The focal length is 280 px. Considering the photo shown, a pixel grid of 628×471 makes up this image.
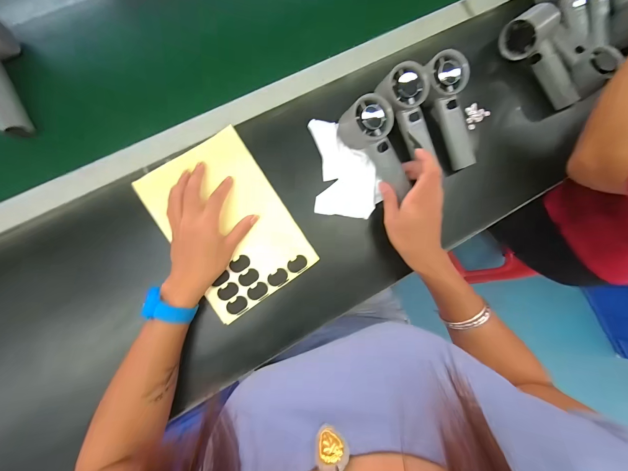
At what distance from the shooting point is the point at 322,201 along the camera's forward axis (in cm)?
39.8

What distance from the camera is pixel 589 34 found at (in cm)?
44.8

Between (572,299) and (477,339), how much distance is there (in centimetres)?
152.5

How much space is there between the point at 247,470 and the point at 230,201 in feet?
0.953

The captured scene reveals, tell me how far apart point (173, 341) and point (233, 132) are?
0.277m

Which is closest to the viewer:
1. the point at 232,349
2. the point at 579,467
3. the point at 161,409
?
the point at 579,467

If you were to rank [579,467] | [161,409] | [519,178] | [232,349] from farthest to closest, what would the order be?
[519,178] > [232,349] > [161,409] > [579,467]

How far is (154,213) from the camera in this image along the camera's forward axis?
363 millimetres

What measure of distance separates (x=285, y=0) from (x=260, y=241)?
2.230 feet

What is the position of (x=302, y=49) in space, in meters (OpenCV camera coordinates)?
(-0.033, -0.517, 0.769)

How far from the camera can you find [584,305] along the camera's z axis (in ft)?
4.381

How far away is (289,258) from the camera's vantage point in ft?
1.260

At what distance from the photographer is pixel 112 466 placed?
27.4 cm

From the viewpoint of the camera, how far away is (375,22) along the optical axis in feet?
2.389

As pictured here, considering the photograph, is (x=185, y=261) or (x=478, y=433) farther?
(x=185, y=261)

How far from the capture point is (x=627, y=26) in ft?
1.439

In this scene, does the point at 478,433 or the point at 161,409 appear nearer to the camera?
the point at 478,433

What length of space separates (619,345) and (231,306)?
5.849 feet

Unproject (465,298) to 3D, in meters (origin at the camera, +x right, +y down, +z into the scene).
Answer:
(0.188, 0.079, 0.343)

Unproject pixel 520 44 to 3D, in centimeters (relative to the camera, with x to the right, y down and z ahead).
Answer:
(31.9, -29.3, 42.5)

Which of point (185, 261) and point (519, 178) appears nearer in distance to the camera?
point (185, 261)

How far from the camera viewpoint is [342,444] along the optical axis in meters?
0.185

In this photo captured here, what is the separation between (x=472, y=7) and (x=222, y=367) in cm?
66.8
